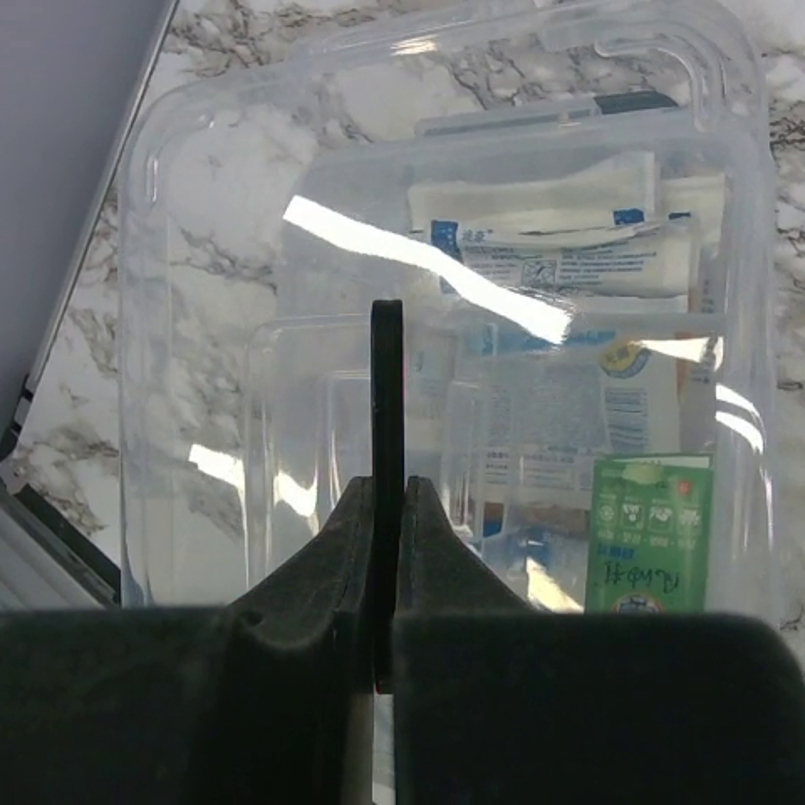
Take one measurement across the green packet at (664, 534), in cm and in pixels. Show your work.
Physical span: about 3.1 cm
Edge pixels: (593, 530), (708, 537)
Span in the image = sqrt((708 - 593)^2 + (537 - 530)^2) = 115 px
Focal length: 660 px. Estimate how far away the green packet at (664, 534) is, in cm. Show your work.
Depth = focal length * physical span / span in the image = 660 * 3.1 / 115 = 17.8 cm
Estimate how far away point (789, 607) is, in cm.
27.9
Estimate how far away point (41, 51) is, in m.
0.439
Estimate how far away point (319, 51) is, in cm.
39.3
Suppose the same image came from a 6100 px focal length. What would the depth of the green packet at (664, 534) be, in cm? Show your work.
Depth = focal length * physical span / span in the image = 6100 * 3.1 / 115 = 164.4 cm
